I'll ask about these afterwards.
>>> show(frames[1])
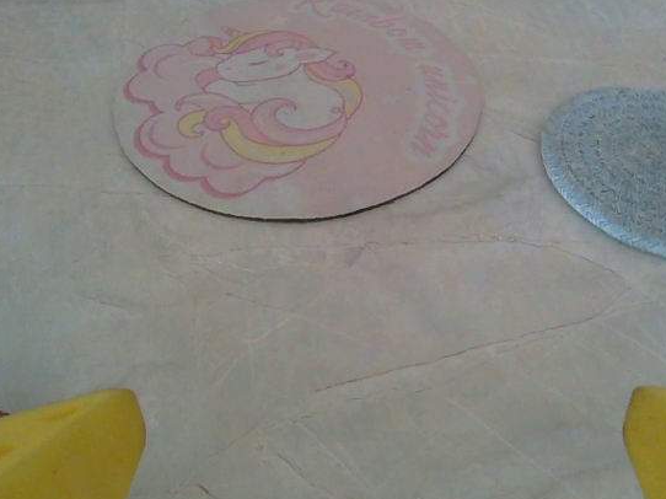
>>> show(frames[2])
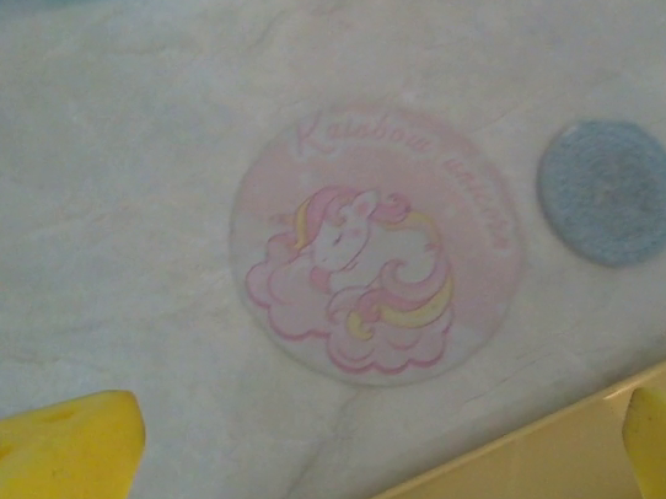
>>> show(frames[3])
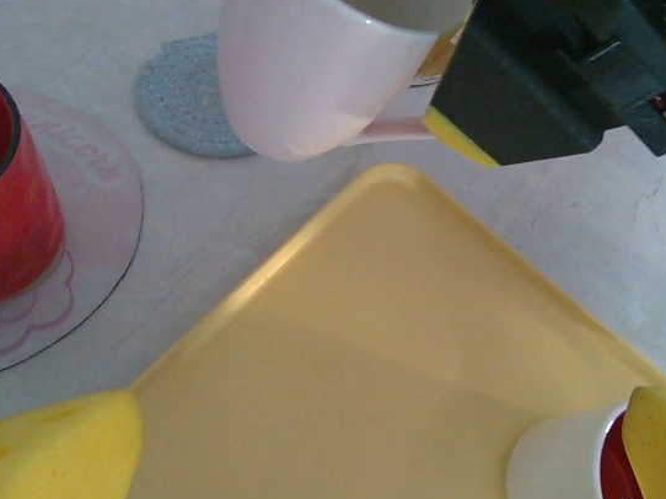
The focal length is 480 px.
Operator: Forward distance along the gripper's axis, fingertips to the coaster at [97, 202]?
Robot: 18.5 centimetres
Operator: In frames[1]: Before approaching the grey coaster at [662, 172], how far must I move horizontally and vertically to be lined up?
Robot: Right 12.6 centimetres, then up 0.4 centimetres
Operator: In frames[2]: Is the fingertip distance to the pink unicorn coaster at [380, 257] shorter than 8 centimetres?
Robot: No
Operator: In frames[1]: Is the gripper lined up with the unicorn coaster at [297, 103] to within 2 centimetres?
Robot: No
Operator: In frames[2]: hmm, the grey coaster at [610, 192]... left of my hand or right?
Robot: Right
